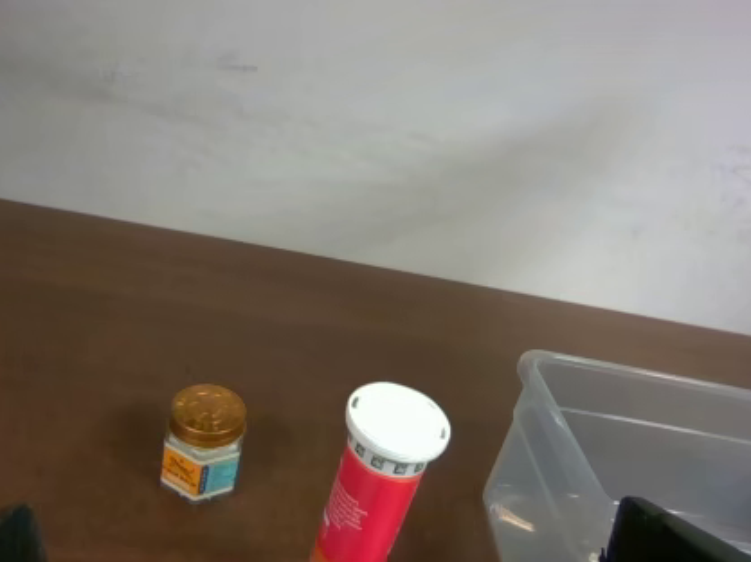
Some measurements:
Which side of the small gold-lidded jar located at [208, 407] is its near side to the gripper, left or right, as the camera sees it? right
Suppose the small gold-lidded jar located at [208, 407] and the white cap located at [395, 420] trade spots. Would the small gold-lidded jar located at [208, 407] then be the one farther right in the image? yes
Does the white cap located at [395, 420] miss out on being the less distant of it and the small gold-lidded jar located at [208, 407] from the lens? no
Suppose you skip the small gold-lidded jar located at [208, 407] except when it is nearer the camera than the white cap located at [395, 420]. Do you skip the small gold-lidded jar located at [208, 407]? yes
